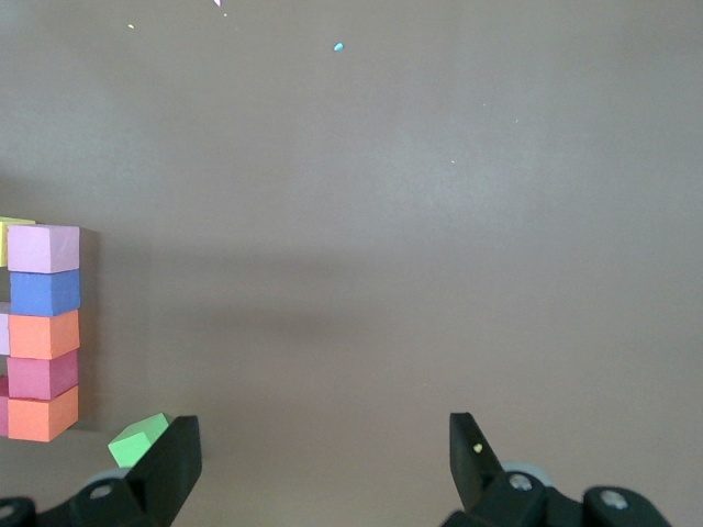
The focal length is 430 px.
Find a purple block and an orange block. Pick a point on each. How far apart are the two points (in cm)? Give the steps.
Purple block: pixel (45, 249), depth ≈ 56.7 cm
Orange block: pixel (37, 337), depth ≈ 58.1 cm
Difference across the image ≈ 12.3 cm
Depth difference = 58.1 - 56.7 = 1.4 cm
Distance = √(difference across the image² + depth difference²) = √(12.3² + 1.4²) = 12.4 cm
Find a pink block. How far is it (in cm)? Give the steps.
Location: (42, 379)
Edges: (42, 359), (46, 399)
Size in pixels = √((46 - 42)² + (399 - 359)²) = 40 px
Real size ≈ 5.9 cm
Depth = focal length · real size / size in pixels = 430 · 5.9 / 40 = 63.4 cm
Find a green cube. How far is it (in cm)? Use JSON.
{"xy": [133, 444], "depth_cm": 59.9}
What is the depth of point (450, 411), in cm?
63.8
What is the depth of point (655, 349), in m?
0.612
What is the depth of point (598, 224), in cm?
59.3
